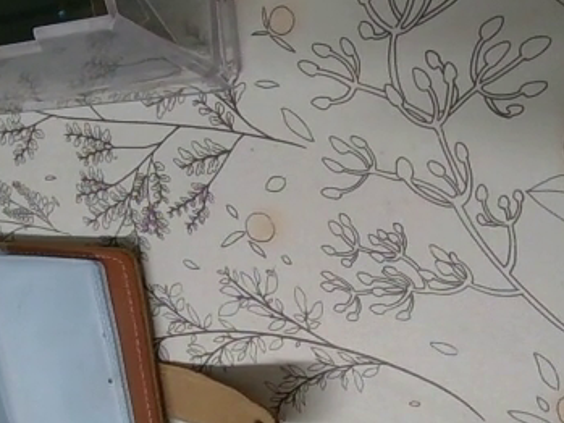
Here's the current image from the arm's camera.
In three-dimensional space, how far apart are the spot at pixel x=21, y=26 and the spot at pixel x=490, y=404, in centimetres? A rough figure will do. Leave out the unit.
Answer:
16
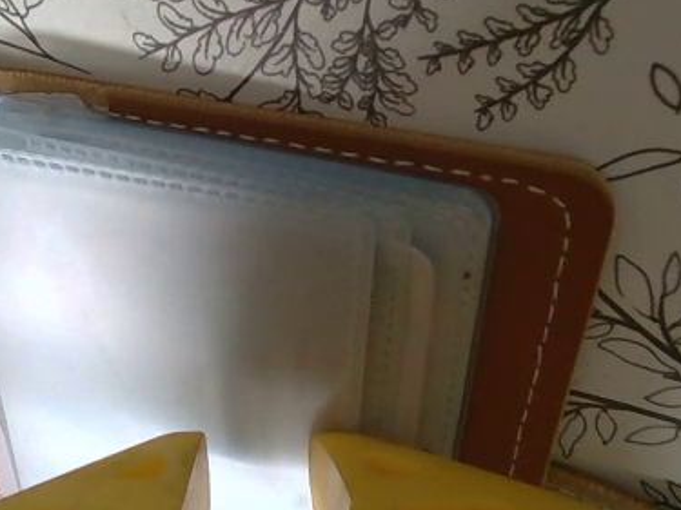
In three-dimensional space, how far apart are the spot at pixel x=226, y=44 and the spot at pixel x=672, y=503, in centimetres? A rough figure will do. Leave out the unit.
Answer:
8
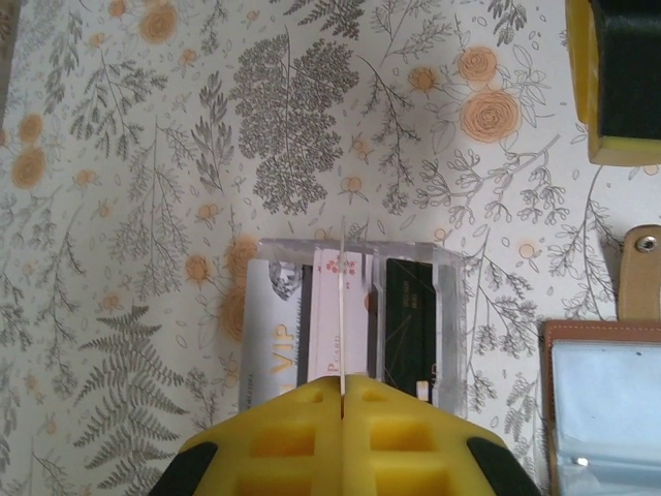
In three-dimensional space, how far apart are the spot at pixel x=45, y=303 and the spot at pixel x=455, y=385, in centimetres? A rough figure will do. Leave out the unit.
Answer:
34
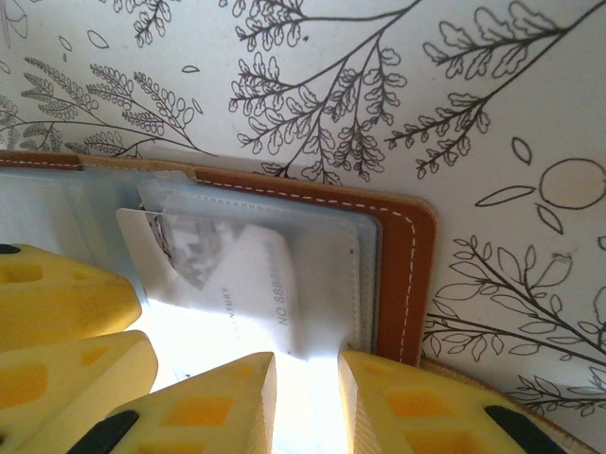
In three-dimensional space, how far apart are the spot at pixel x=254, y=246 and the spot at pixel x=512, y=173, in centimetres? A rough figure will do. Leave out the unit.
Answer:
5
